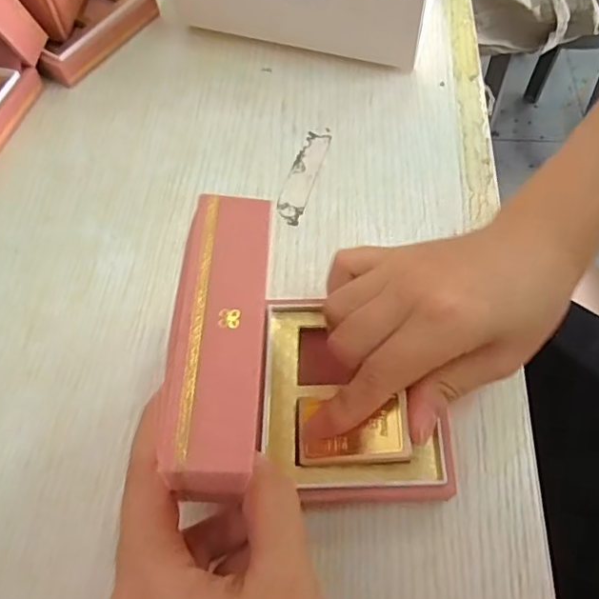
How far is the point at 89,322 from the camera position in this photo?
29.6 cm

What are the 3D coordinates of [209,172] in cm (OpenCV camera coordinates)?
(-5.2, -7.6, 32.5)

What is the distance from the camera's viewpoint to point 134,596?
178 mm

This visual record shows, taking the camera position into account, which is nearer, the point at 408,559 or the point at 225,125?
the point at 408,559

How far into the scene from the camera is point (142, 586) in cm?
17.8

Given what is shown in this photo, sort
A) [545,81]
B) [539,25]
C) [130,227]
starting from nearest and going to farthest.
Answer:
1. [130,227]
2. [539,25]
3. [545,81]

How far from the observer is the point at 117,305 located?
0.979ft

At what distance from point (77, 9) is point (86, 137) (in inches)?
3.84

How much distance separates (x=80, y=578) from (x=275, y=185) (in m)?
0.207

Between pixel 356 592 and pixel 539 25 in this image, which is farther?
pixel 539 25

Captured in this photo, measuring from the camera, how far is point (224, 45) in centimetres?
37.2

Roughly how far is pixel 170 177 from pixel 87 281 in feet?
0.245

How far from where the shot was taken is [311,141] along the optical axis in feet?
1.098

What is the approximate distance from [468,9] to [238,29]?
0.167 meters

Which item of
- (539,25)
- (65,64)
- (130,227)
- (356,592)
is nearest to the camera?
(356,592)

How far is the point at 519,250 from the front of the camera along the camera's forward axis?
223 millimetres

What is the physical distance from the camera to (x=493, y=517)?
24.1cm

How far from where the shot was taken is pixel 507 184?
1173mm

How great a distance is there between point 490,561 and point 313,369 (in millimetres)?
108

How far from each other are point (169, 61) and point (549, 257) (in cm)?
28.8

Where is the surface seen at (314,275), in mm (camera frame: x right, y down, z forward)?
(9, -14, 296)

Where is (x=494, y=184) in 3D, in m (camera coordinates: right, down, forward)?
(0.115, -0.069, 0.311)

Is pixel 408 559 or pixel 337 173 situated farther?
pixel 337 173
